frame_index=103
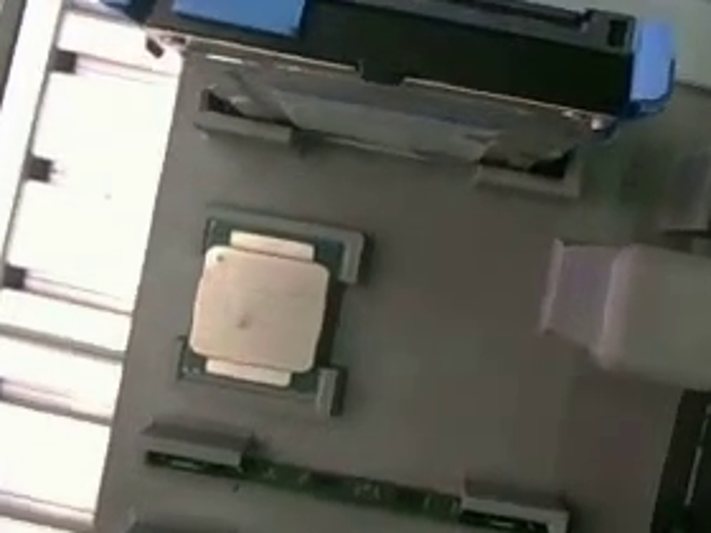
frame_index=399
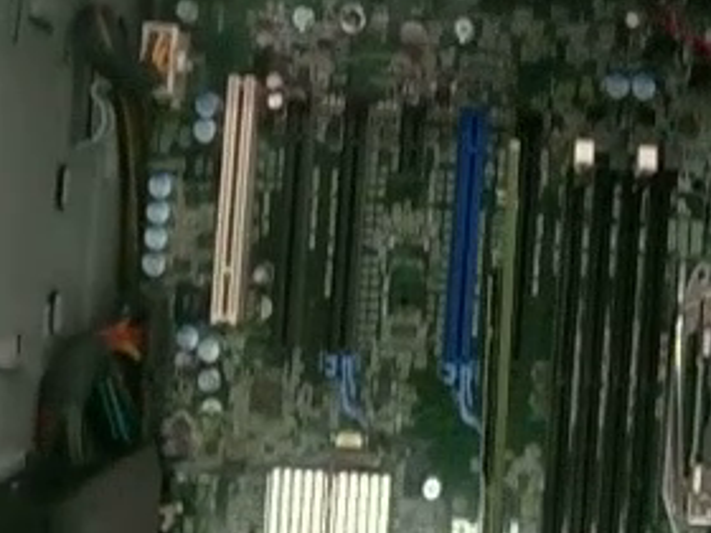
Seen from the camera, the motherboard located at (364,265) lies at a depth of 36.1cm.
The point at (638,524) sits 35.4cm from the camera.
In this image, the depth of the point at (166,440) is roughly 35.7cm.
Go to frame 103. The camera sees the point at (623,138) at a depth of 35.1cm.
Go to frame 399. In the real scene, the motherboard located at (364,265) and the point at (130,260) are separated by 8.3cm, point to point.
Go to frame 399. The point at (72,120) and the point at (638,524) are 23.6cm apart.
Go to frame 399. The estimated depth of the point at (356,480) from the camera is 35.8cm.
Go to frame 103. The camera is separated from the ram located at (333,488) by 35.4cm.
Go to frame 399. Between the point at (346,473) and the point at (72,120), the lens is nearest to the point at (72,120).
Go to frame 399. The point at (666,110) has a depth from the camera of 35.2cm.
